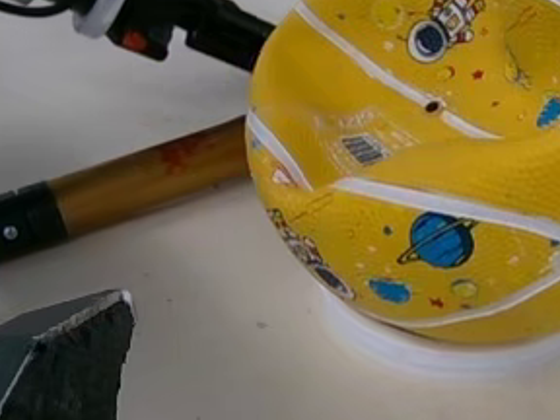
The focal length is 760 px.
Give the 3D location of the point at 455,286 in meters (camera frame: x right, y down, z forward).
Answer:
(0.053, 0.023, 0.229)

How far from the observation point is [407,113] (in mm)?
289

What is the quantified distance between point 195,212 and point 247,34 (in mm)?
111

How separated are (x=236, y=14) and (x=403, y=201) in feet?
0.77

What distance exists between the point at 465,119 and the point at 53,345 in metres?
0.22

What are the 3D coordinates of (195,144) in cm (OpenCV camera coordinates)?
(-4.2, -3.2, 38.4)

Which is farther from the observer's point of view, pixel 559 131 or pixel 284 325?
pixel 284 325

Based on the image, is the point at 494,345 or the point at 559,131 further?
the point at 494,345

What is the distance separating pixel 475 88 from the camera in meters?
0.28

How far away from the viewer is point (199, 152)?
38.2 cm

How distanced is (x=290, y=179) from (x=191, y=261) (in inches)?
4.33

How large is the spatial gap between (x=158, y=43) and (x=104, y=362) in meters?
0.35

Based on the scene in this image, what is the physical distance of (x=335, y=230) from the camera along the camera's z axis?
0.24 metres

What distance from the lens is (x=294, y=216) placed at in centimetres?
24.8

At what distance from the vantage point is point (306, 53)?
0.31 meters

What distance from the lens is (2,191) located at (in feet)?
1.37

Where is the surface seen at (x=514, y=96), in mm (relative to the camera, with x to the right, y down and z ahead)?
(81, -39, 265)

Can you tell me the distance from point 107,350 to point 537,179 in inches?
5.80

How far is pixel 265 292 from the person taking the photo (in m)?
0.33

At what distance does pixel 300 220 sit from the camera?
24.6cm
